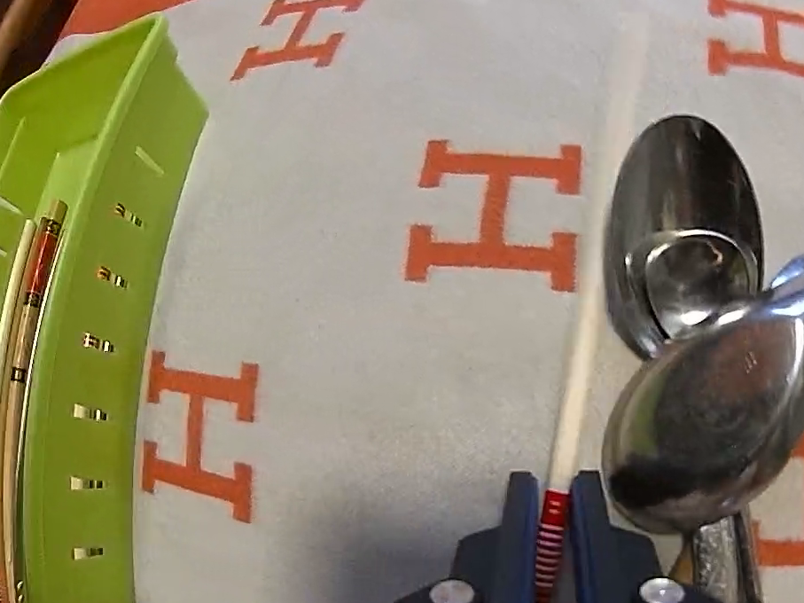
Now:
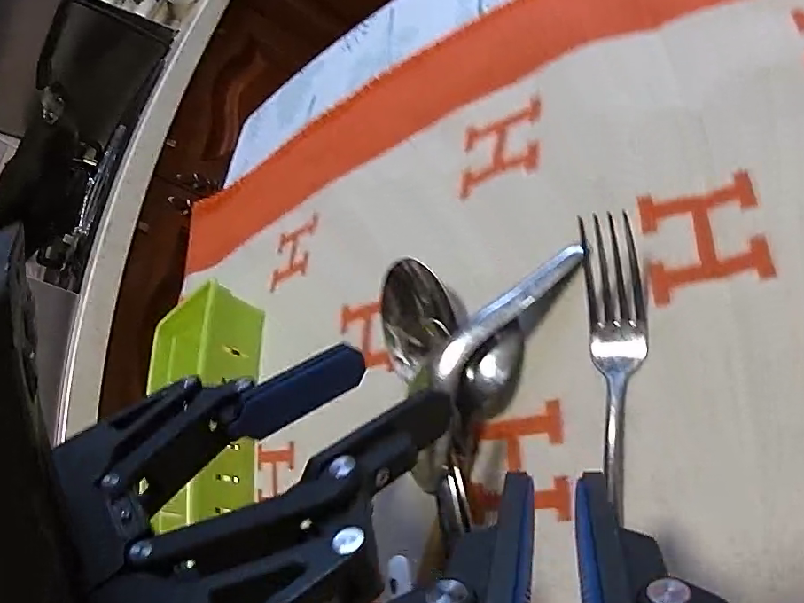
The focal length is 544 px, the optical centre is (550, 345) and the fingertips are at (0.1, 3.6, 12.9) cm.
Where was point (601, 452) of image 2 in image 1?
out of view
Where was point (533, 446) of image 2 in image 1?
out of view
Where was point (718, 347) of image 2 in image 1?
out of view
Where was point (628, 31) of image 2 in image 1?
out of view
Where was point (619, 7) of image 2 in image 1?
out of view
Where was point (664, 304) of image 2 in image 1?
out of view
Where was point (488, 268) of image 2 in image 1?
[780, 187]
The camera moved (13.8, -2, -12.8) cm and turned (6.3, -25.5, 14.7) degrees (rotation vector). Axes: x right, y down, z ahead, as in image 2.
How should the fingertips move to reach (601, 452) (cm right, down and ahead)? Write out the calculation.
In image 1: out of view, so can't triangulate
Depth by eye ≈ 18.7 cm
Right of the camera = (x − centre x) × depth ÷ focal length = (601 − 550) × 18.7 ÷ 544 = 1.8 cm
Down from the camera = (y − centre y) × depth ÷ focal length = (452 − 345) × 18.7 ÷ 544 = 3.7 cm
Offset = (right, down, depth) − fingertips = (1.8, 3.7, 18.7) − (0.1, 3.6, 12.9) = (1.7, 0.1, 5.8) cm
Would the fingertips close on that exact spot? no
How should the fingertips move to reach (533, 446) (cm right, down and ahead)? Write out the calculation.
In image 1: out of view, so can't triangulate
Depth by eye ≈ 20.2 cm
Right of the camera = (x − centre x) × depth ÷ focal length = (533 − 550) × 20.2 ÷ 544 = -0.6 cm
Down from the camera = (y − centre y) × depth ÷ focal length = (446 − 345) × 20.2 ÷ 544 = 3.8 cm
Offset = (right, down, depth) − fingertips = (-0.6, 3.8, 20.2) − (0.1, 3.6, 12.9) = (-0.7, 0.2, 7.3) cm
Would the fingertips close on that exact spot? no
